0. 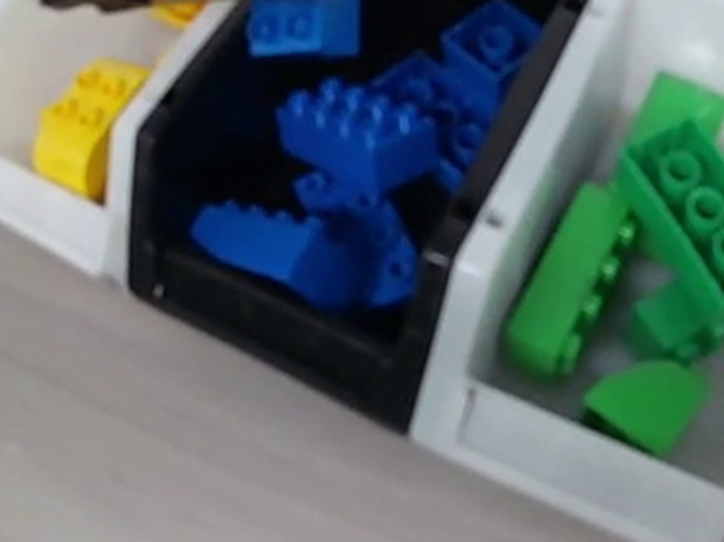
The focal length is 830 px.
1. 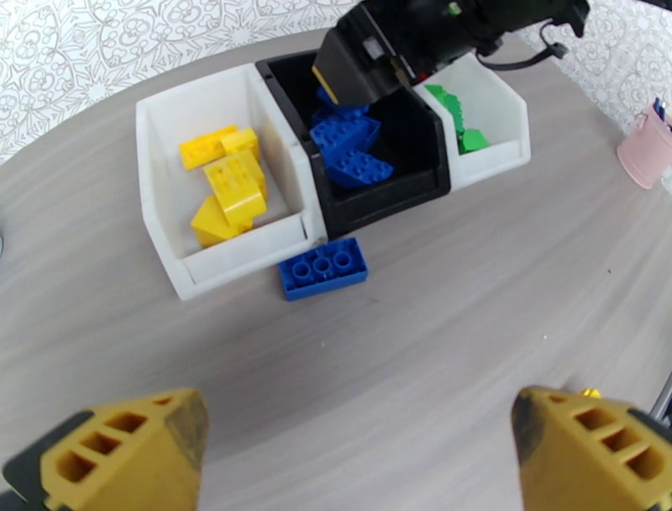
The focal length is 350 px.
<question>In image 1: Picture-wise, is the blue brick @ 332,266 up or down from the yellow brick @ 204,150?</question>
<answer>down</answer>
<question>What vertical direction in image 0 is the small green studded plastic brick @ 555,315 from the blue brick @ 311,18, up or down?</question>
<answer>down</answer>
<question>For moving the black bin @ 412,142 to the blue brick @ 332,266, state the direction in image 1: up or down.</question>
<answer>down</answer>
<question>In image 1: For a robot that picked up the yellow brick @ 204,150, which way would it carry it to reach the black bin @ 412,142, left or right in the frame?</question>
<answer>right</answer>
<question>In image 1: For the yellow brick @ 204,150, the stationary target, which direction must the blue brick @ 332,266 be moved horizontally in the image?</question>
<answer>left</answer>
